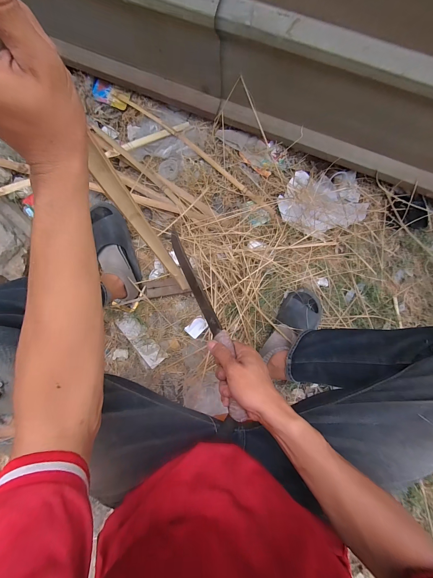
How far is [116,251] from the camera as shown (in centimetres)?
74.6

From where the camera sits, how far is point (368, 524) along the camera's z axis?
0.29 meters

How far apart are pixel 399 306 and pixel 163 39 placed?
3.509ft

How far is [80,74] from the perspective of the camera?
0.93 m

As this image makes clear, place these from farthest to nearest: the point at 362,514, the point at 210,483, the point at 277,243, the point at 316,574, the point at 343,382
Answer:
the point at 277,243 → the point at 343,382 → the point at 210,483 → the point at 362,514 → the point at 316,574

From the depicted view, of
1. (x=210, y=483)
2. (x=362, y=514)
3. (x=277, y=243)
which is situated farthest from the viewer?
(x=277, y=243)

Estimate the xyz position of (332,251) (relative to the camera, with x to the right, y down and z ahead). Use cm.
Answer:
(37.8, -12.1, 82.3)

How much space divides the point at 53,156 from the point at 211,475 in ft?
1.42

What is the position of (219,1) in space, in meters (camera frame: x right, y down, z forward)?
(0.006, -0.664, 0.582)

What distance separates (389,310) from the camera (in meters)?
0.77

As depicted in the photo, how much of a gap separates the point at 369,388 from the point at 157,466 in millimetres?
363

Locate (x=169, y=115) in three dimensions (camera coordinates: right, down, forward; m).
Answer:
(-0.172, -0.638, 0.926)

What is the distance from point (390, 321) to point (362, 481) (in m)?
0.59

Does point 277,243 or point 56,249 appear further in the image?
point 277,243

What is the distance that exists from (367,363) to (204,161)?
780mm

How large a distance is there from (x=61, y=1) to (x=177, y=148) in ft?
1.50

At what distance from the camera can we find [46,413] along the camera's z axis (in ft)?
0.79

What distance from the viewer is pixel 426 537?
0.924 ft

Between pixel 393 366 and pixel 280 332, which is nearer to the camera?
pixel 393 366

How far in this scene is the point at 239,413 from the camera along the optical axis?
14.34 inches

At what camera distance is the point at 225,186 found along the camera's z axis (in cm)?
86.3

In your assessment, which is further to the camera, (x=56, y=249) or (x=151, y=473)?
(x=151, y=473)

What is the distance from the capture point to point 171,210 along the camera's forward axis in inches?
32.90
